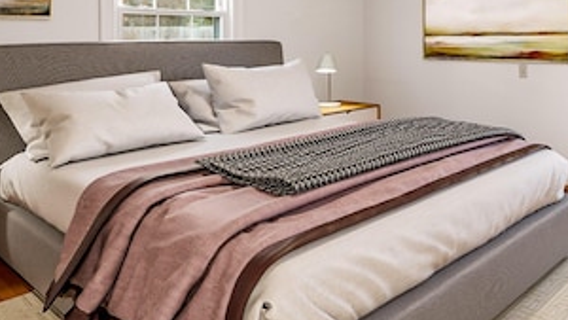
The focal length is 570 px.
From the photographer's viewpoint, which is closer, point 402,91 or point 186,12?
point 186,12

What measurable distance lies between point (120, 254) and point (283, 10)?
3317mm

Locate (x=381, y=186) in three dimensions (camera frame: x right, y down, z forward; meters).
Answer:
(0.38, 0.10, 2.15)

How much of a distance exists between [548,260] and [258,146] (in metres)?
1.53

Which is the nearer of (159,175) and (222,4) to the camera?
(159,175)

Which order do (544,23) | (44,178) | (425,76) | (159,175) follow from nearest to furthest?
(159,175) < (44,178) < (544,23) < (425,76)

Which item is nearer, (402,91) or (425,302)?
(425,302)

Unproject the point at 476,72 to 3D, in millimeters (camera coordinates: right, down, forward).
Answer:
(1707, -768, 4788)

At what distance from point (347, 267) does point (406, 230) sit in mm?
314

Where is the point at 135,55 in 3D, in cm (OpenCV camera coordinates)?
(-95, -70, 391)

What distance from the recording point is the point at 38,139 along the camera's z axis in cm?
318

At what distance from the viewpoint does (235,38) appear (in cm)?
465

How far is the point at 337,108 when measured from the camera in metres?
4.64

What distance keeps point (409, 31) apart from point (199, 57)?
7.02 feet

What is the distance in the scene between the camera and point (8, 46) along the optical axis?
3497 mm

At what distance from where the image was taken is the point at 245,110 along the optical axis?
3.62m

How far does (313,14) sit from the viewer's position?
17.1 ft

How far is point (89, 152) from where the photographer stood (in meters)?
2.94

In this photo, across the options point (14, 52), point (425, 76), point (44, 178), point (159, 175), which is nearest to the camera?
point (159, 175)

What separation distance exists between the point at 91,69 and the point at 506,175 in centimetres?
261

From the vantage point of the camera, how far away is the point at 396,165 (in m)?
2.38

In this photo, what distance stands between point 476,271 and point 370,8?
396cm

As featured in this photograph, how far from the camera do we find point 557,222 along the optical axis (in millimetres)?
2693
